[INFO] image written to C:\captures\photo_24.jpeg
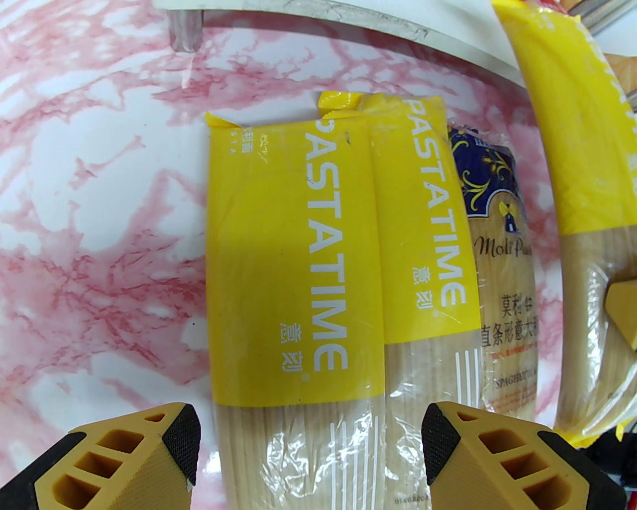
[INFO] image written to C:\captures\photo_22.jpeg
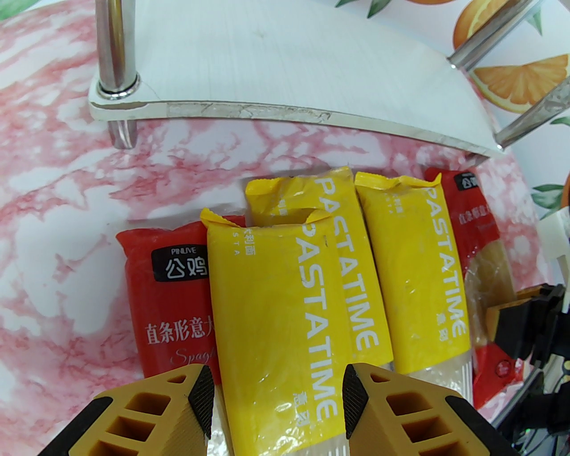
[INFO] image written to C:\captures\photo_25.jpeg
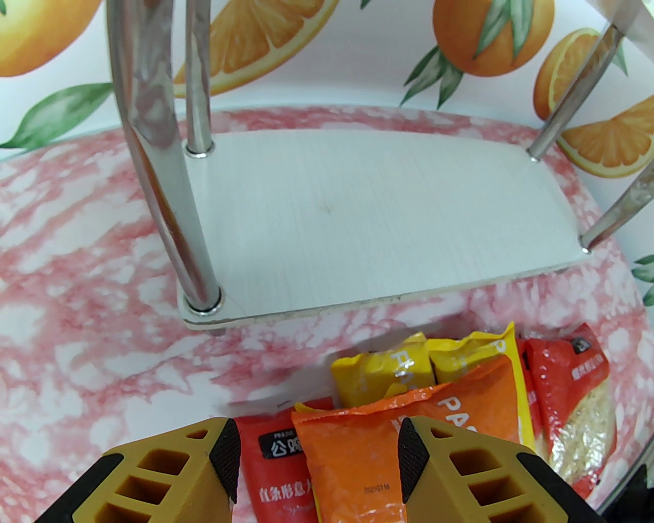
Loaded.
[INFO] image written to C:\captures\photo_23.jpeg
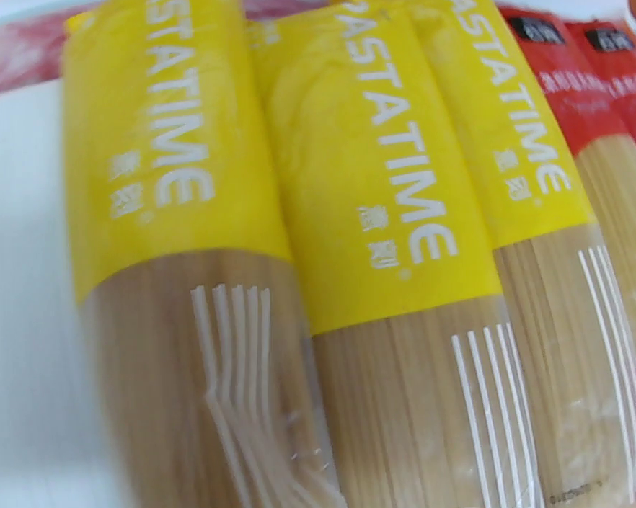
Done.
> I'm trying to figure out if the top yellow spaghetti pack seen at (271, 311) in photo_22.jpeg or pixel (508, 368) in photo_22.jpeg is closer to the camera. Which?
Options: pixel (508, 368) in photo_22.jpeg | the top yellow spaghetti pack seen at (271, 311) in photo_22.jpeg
the top yellow spaghetti pack seen at (271, 311) in photo_22.jpeg
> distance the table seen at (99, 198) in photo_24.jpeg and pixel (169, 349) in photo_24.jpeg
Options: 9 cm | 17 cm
9 cm
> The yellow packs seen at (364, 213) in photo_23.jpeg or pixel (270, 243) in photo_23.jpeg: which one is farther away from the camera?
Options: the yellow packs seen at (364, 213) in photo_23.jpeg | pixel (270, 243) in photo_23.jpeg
the yellow packs seen at (364, 213) in photo_23.jpeg
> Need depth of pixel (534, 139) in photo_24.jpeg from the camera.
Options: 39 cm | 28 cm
28 cm
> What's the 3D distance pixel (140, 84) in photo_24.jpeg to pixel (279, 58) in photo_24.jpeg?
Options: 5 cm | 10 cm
10 cm
